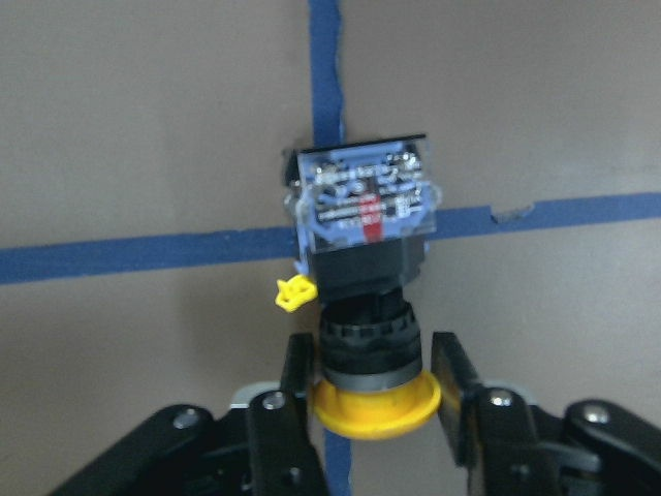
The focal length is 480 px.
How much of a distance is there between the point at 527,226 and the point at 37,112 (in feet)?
0.48

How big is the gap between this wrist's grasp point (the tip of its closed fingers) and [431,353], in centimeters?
2.0

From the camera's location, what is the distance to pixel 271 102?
0.432ft

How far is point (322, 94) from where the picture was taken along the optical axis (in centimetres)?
13.4

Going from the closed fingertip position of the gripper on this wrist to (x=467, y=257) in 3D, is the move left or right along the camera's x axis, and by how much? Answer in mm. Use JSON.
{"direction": "right", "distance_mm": 31}

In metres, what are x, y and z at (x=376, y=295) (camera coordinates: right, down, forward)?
(0.010, 0.012, 0.124)

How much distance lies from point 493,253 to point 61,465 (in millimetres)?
148

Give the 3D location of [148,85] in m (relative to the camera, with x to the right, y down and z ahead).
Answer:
(-0.049, -0.041, 0.123)

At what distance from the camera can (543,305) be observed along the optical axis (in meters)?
0.17

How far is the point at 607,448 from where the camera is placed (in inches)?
3.70

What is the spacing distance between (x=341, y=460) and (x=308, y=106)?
0.12 metres

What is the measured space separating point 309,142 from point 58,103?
0.06 meters

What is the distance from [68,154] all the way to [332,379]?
0.09 meters

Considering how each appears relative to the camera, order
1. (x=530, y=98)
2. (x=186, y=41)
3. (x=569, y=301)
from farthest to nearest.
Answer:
(x=569, y=301)
(x=530, y=98)
(x=186, y=41)

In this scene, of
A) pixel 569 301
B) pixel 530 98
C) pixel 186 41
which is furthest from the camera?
pixel 569 301

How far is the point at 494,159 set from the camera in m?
0.15

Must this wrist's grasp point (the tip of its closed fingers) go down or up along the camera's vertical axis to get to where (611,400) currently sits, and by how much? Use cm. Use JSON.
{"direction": "down", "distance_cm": 2.2}

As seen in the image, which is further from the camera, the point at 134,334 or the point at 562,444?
the point at 134,334

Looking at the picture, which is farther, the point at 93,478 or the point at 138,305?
the point at 138,305

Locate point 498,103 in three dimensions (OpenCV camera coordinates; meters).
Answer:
(0.049, -0.044, 0.148)

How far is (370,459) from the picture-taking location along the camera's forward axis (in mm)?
168

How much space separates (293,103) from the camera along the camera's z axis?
0.13 m

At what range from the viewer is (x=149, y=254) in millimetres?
133

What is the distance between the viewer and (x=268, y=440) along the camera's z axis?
93 millimetres

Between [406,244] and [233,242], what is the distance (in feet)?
0.17

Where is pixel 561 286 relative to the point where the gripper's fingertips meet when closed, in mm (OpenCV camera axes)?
(67, -24, 11)
